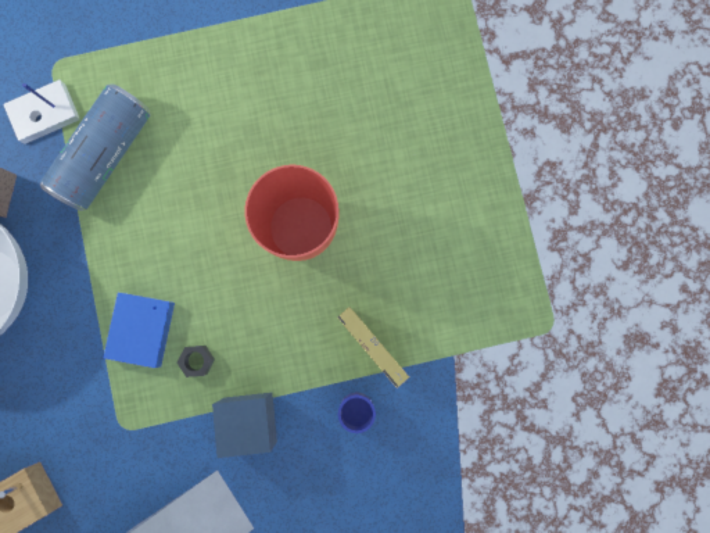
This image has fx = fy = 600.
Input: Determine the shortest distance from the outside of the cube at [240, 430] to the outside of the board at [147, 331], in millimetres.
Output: 76
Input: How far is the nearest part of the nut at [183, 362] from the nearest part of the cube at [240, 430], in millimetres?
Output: 31
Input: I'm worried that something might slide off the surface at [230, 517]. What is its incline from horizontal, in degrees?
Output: 21
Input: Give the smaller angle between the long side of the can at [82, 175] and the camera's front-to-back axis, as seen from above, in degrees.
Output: 32
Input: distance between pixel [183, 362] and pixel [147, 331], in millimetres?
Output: 51
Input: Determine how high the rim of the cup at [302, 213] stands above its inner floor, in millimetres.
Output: 98
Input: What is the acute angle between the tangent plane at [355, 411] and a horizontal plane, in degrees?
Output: 0
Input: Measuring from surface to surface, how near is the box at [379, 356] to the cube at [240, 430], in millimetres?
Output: 107
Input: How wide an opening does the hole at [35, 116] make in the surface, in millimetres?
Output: 14
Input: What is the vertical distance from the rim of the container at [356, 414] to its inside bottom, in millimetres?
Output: 25
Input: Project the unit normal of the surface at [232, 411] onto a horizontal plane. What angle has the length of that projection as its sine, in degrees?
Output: 0
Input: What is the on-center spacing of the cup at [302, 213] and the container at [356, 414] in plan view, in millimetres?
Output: 208
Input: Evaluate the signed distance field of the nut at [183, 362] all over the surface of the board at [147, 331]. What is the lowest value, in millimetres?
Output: 20
